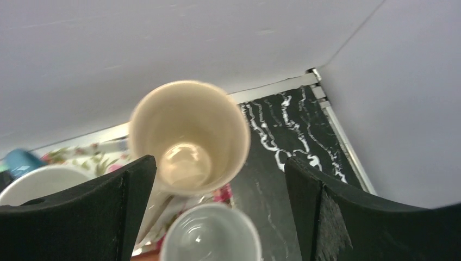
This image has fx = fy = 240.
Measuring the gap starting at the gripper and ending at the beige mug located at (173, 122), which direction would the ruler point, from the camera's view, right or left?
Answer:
Left.
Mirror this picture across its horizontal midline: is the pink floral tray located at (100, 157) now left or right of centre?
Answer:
Left.
